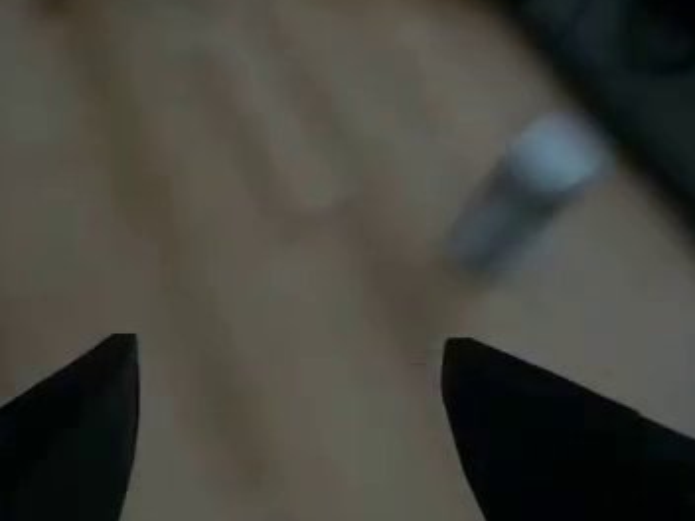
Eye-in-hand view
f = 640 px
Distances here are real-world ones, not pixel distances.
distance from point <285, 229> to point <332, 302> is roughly 0.062 metres
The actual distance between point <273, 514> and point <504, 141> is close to 0.353 metres.
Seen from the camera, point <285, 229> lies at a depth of 0.437 metres.
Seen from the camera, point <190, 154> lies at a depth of 0.449 metres.
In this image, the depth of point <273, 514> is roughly 0.337 metres.
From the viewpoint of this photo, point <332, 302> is 0.417 metres away.
